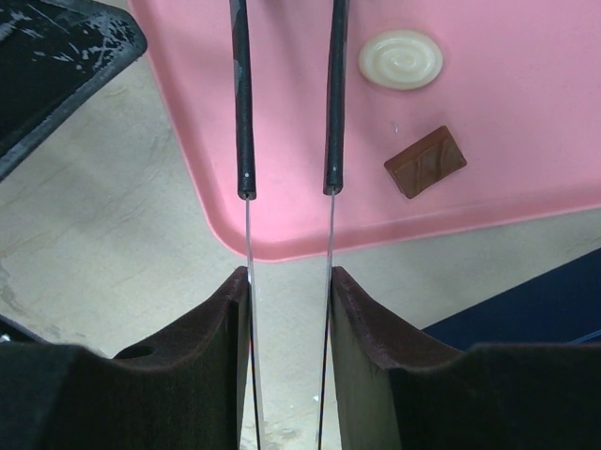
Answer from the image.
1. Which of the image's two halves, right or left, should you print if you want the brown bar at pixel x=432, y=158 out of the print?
left
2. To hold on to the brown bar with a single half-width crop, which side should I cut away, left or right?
left
